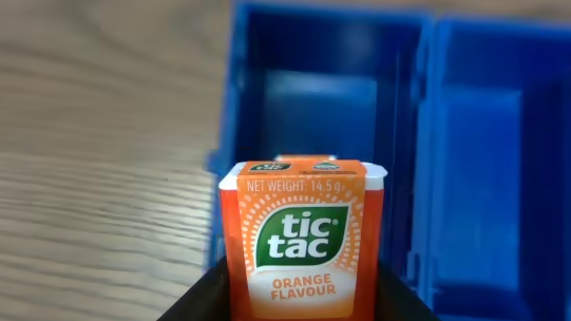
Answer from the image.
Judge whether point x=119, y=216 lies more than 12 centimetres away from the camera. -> Yes
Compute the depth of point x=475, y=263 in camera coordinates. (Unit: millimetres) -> 228
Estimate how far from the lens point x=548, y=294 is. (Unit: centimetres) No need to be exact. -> 19
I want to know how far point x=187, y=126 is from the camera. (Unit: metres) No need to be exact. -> 0.25
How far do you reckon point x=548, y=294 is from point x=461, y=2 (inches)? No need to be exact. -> 8
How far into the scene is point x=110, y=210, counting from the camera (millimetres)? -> 241
